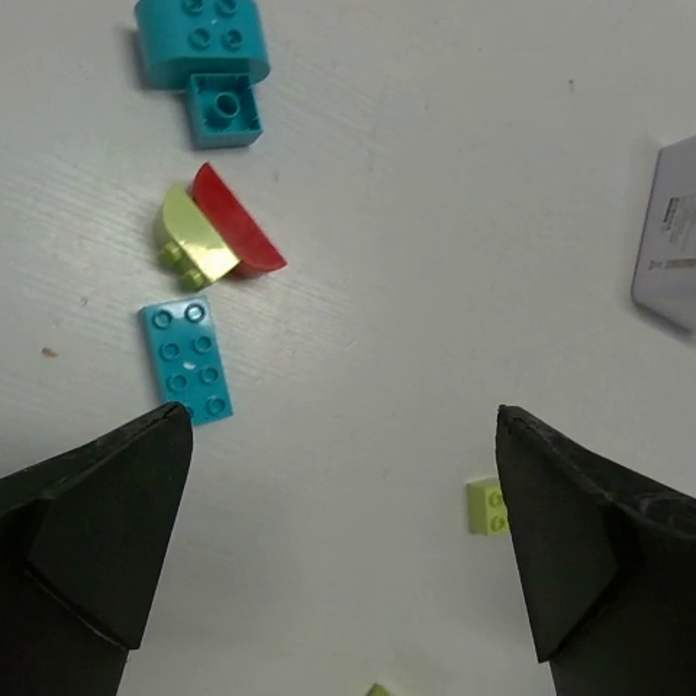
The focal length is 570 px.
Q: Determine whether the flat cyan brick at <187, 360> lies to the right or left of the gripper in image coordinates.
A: left
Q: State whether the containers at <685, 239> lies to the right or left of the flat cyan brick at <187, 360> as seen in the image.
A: right
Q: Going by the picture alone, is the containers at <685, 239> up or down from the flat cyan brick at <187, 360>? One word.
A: up
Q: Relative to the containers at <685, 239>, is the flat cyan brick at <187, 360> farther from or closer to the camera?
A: closer
